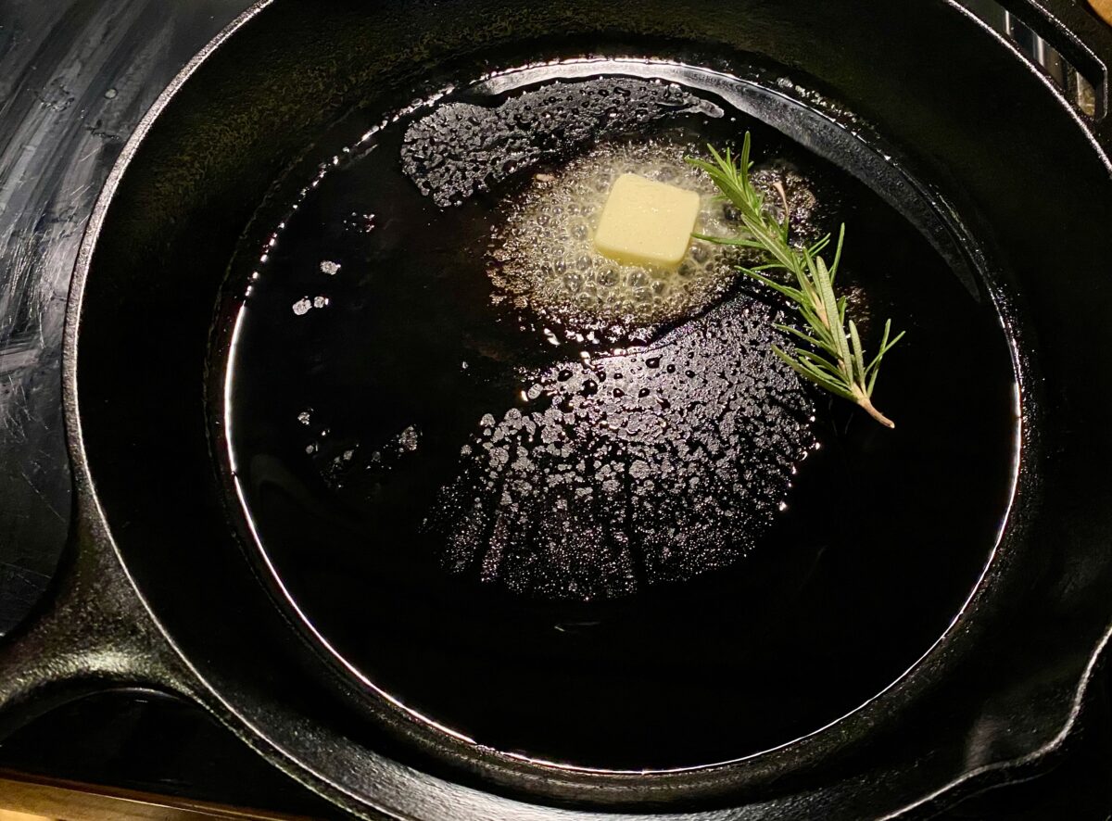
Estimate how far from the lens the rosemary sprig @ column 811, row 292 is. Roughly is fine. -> The rosemary sprig @ column 811, row 292 sits about 39 cm away.
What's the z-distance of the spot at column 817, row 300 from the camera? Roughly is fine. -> Around 39 cm.
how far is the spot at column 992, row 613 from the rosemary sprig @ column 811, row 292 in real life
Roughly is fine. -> Looks like 11 cm.
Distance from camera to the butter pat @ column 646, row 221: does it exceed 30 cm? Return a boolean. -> True
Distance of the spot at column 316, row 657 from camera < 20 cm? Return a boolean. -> False
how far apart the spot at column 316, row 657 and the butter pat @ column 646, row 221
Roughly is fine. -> Roughly 17 cm in a straight line.
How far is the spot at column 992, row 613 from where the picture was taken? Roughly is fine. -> Its depth is about 39 cm.
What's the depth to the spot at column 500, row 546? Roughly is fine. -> Maybe 38 cm.
